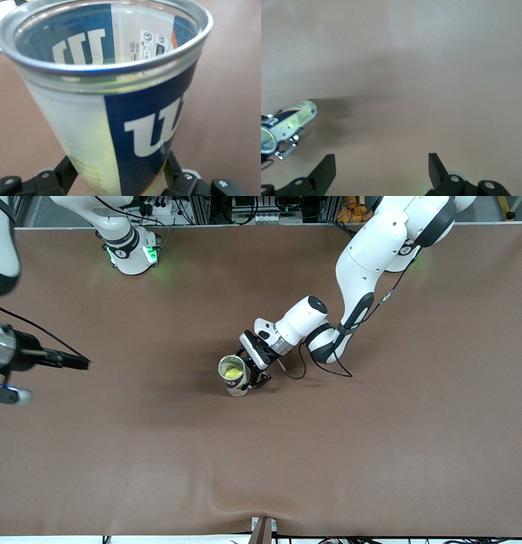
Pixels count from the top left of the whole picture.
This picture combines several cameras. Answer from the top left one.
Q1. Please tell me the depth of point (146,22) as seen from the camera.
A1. Approximately 12.7 cm

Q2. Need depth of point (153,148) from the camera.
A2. Approximately 8.9 cm

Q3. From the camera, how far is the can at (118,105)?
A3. Approximately 6.4 cm

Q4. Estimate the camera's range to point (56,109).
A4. Approximately 7.0 cm

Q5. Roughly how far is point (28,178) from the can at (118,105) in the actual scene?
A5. Approximately 22.5 cm

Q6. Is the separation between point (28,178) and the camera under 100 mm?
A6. No

